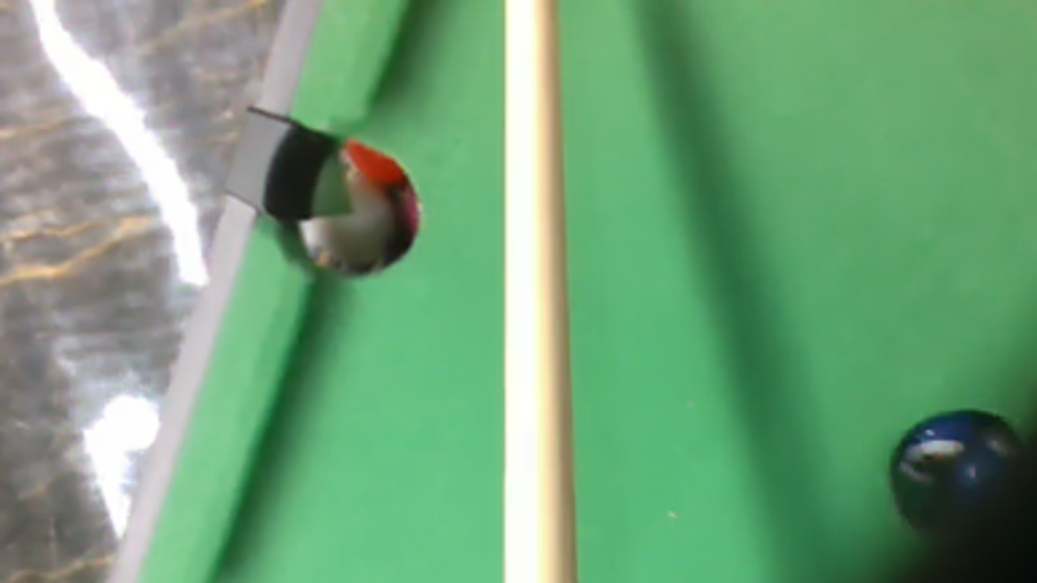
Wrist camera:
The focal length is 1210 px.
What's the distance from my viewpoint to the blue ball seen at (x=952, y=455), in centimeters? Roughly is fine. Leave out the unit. 31
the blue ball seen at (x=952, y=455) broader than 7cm no
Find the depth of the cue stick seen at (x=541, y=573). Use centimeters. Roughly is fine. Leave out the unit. 17
